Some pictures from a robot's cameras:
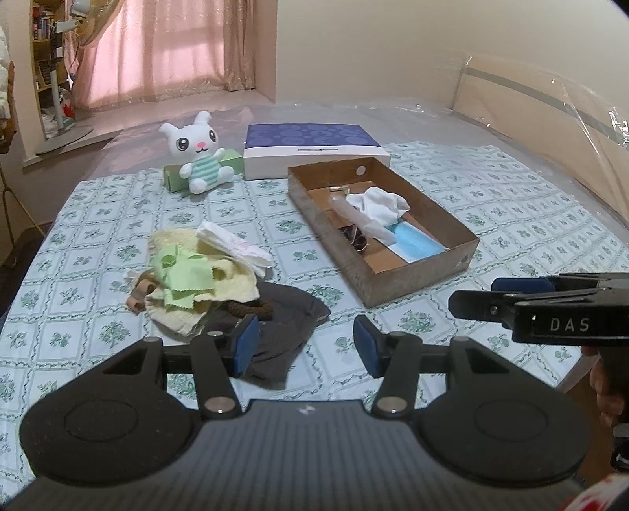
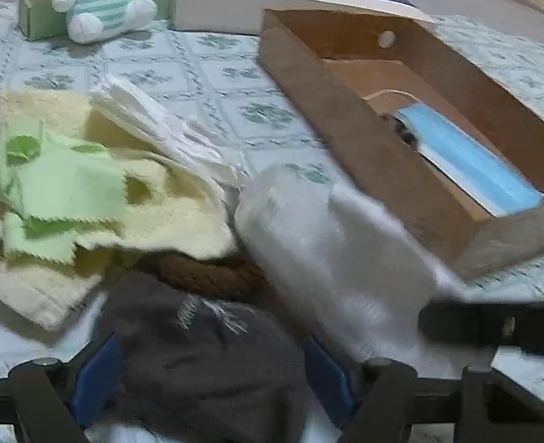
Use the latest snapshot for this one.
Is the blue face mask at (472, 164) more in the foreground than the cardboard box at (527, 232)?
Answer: No
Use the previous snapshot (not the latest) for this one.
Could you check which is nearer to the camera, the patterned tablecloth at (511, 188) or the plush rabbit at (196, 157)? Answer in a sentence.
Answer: Of the patterned tablecloth at (511, 188) and the plush rabbit at (196, 157), the lower depth value goes to the plush rabbit.
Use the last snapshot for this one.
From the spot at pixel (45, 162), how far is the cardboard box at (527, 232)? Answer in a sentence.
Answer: The cardboard box at (527, 232) lies at a distance from the spot at pixel (45, 162) of about 32.5 centimetres.
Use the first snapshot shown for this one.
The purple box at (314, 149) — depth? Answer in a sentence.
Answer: The camera is separated from the purple box at (314, 149) by 68.0 centimetres.
